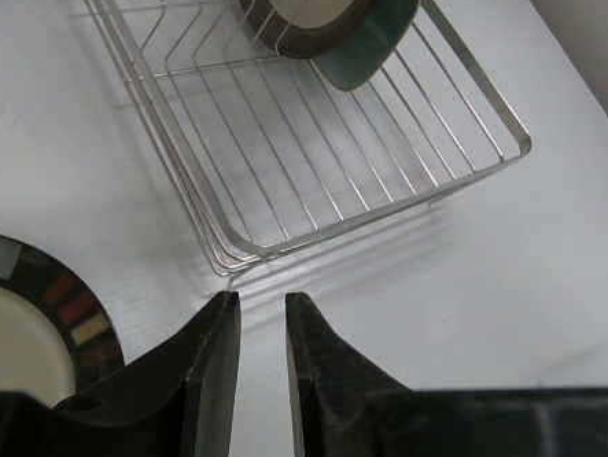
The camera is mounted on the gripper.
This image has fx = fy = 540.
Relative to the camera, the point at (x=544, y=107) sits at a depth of 715 millimeters.
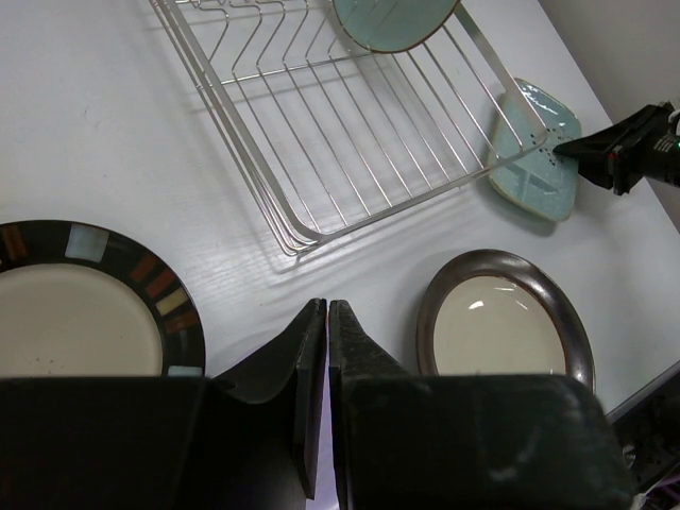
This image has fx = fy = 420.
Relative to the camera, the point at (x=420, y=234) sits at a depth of 468 millimeters.
